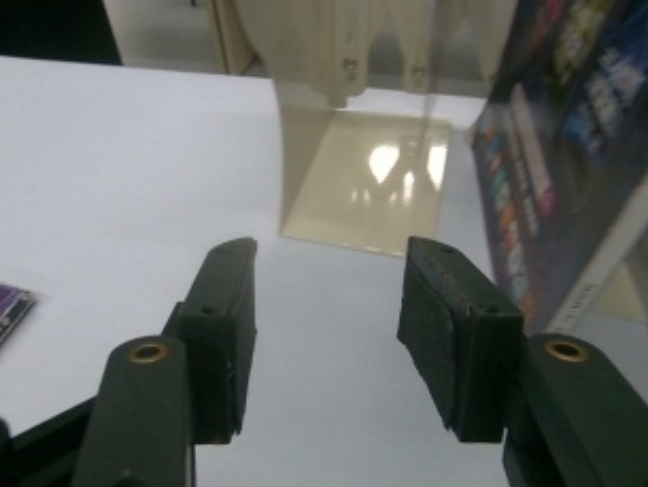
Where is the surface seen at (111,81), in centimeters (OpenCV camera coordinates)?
(-19.3, -14.7, 40.4)

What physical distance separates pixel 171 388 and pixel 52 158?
0.334m

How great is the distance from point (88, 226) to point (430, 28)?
24.8cm

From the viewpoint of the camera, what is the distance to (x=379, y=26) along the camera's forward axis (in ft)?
1.003

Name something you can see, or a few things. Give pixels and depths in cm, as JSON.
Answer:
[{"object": "white tabletop", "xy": [52, 147], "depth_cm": 33.7}, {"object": "beige bookend", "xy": [360, 169], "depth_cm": 30.2}]

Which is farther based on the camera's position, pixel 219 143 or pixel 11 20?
pixel 11 20

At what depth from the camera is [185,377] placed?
0.063 m

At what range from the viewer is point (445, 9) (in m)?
0.284

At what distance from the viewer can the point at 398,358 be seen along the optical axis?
213 mm

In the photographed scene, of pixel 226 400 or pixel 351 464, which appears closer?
pixel 226 400

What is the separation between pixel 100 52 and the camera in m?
1.353

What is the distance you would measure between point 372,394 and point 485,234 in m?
0.115

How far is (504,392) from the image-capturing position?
2.96 inches

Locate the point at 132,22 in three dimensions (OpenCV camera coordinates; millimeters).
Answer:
(-939, -1084, 2190)

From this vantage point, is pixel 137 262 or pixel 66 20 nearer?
pixel 137 262

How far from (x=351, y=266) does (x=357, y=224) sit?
30mm

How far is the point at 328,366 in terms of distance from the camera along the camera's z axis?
21.0cm

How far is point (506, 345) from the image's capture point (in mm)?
73
